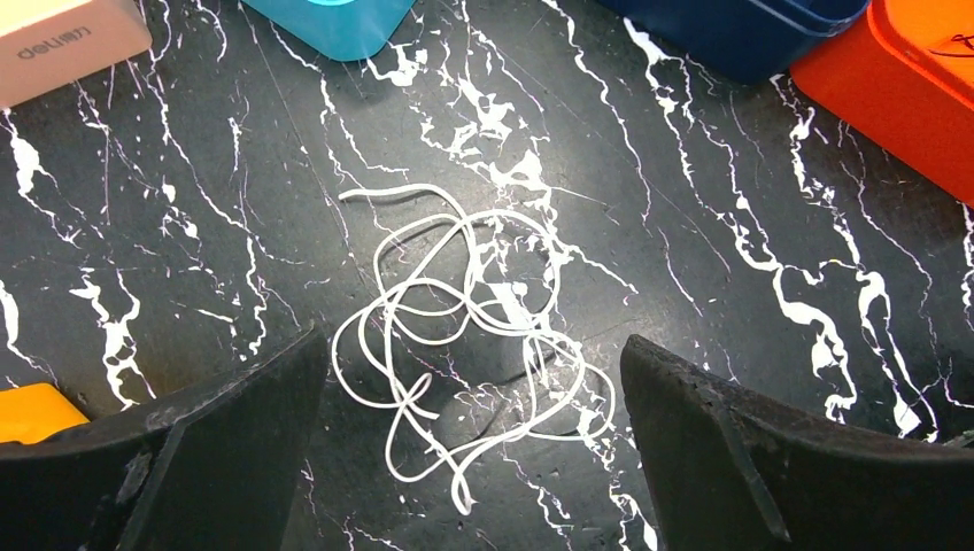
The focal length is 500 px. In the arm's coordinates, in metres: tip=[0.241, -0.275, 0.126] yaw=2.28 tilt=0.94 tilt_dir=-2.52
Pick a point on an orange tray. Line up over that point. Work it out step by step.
Orange tray: pixel (887, 75)
Spot straight below the gripper: (450, 327)
Error right in the image ~ 0.212 m
Error up in the image ~ 0.125 m
Image right, in the arm's axes = (cos(yaw), sin(yaw)) = (cos(2.28), sin(2.28)) = (-0.651, 0.759)
Image up, in the arm's axes = (-sin(yaw), cos(yaw)) = (-0.759, -0.651)
Move = error right * image right + error up * image up = 0.212 * (-0.651, 0.759) + 0.125 * (-0.759, -0.651) = (-0.233, 0.080) m
New position = tip + move = (0.241, -0.275) + (-0.233, 0.080) = (0.008, -0.195) m
Distance to move = sqrt((-0.233)**2 + 0.080**2) = 0.246 m
Already lined up (within 0.02 m)? 0.246 >= 0.02, so no
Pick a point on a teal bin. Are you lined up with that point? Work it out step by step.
Teal bin: pixel (346, 28)
Spot straight below the gripper: (450, 327)
Error right in the image ~ -0.050 m
Error up in the image ~ 0.139 m
Image right, in the arm's axes = (cos(yaw), sin(yaw)) = (cos(2.28), sin(2.28)) = (-0.651, 0.759)
Image up, in the arm's axes = (-sin(yaw), cos(yaw)) = (-0.759, -0.651)
Move = error right * image right + error up * image up = -0.050 * (-0.651, 0.759) + 0.139 * (-0.759, -0.651) = (-0.073, -0.128) m
New position = tip + move = (0.241, -0.275) + (-0.073, -0.128) = (0.168, -0.403) m
Distance to move = sqrt((-0.073)**2 + (-0.128)**2) = 0.147 m
Lined up (within 0.02 m)? 0.147 >= 0.02, so no
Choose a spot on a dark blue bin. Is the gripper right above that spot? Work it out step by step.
Dark blue bin: pixel (746, 37)
Spot straight below the gripper: (450, 327)
Error right in the image ~ 0.145 m
Error up in the image ~ 0.144 m
Image right, in the arm's axes = (cos(yaw), sin(yaw)) = (cos(2.28), sin(2.28)) = (-0.651, 0.759)
Image up, in the arm's axes = (-sin(yaw), cos(yaw)) = (-0.759, -0.651)
Move = error right * image right + error up * image up = 0.145 * (-0.651, 0.759) + 0.144 * (-0.759, -0.651) = (-0.204, 0.016) m
New position = tip + move = (0.241, -0.275) + (-0.204, 0.016) = (0.037, -0.259) m
Distance to move = sqrt((-0.204)**2 + 0.016**2) = 0.205 m
Lined up (within 0.02 m)? 0.205 >= 0.02, so no
